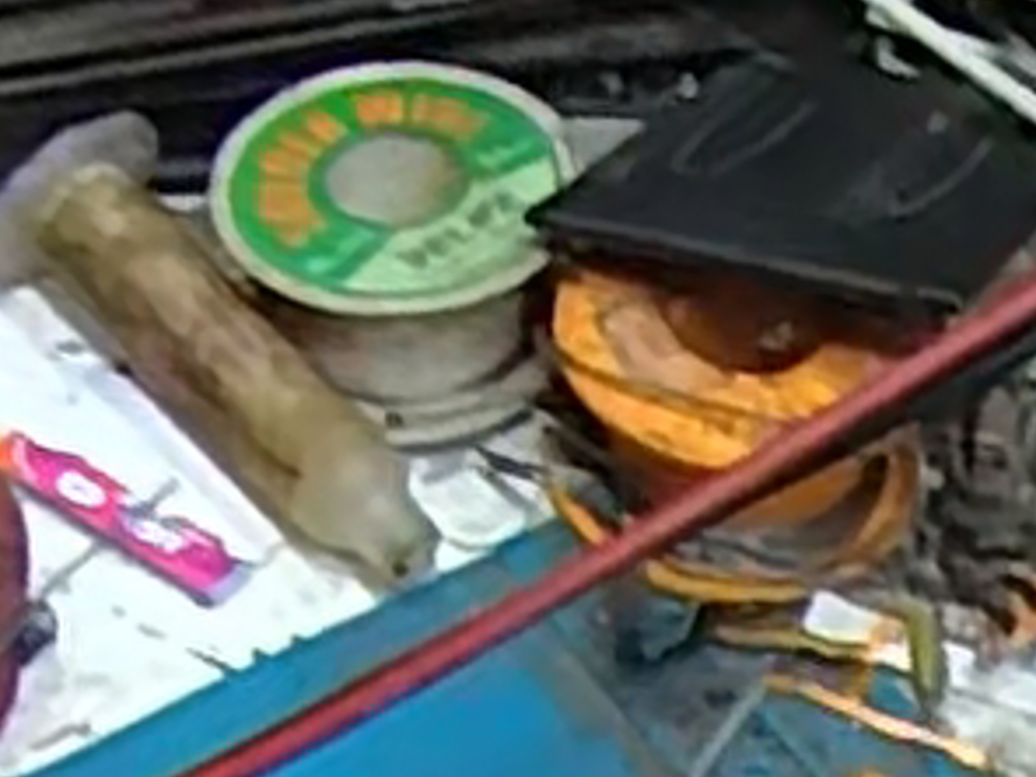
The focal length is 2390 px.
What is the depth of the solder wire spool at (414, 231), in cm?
36.6
